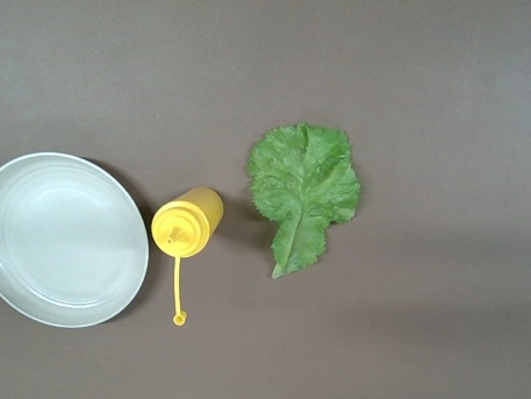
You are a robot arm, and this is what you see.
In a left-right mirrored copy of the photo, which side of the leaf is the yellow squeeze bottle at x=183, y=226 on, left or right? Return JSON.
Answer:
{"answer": "right"}
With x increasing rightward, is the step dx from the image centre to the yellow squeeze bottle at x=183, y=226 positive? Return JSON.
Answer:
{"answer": "no"}
